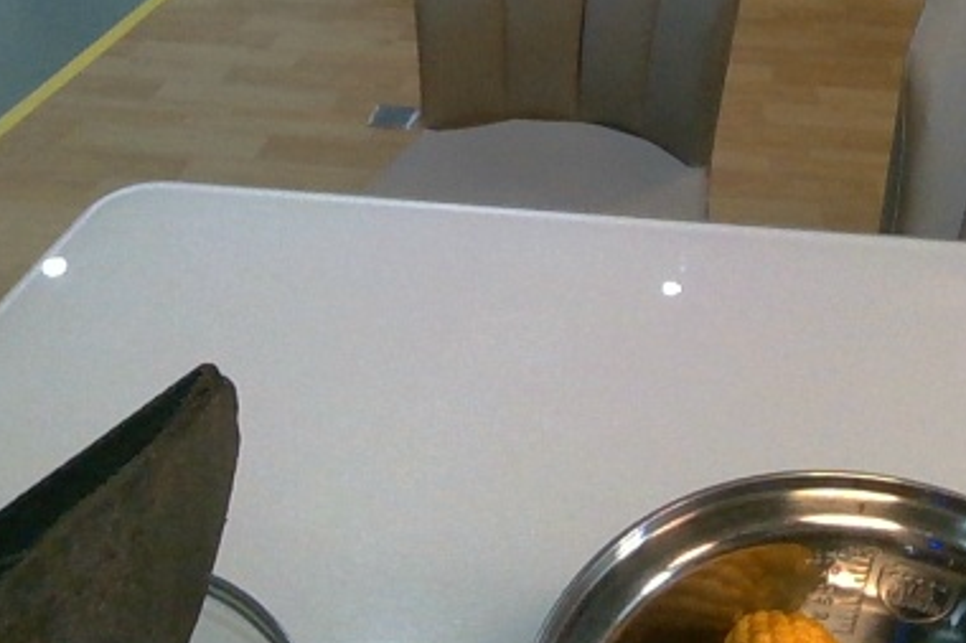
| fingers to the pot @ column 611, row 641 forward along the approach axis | 136 millimeters |
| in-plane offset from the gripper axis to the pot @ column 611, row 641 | right: 9 millimeters, down: 221 millimeters |
